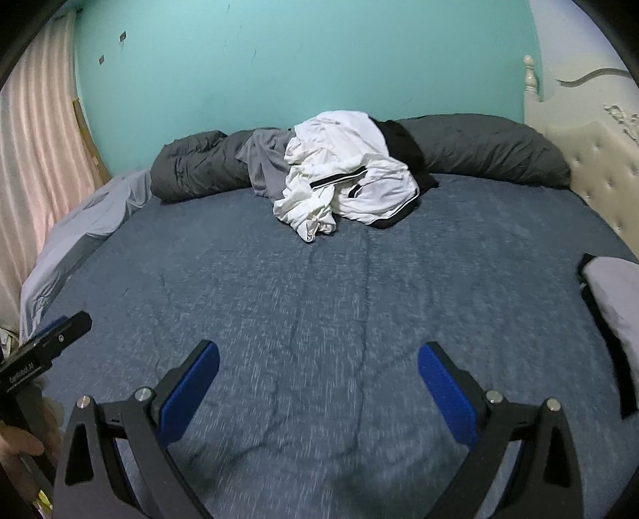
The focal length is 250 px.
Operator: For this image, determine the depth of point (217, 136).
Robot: 97.8 centimeters
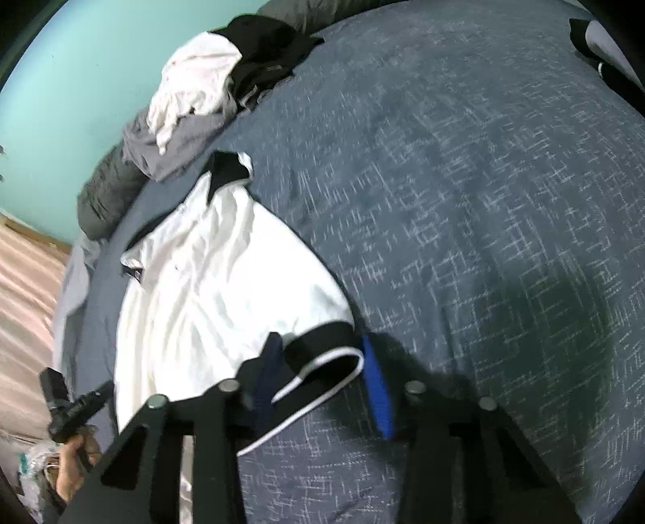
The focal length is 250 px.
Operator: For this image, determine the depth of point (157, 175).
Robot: 48.4 centimeters
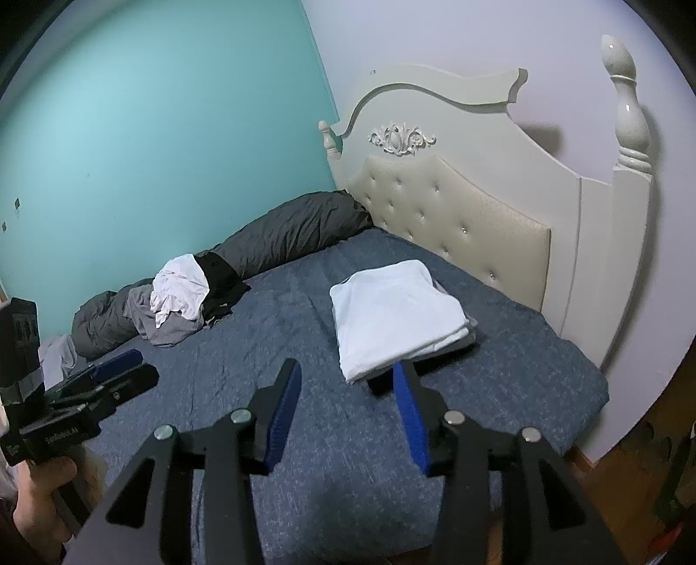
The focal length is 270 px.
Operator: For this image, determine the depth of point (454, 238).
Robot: 65.5 centimeters
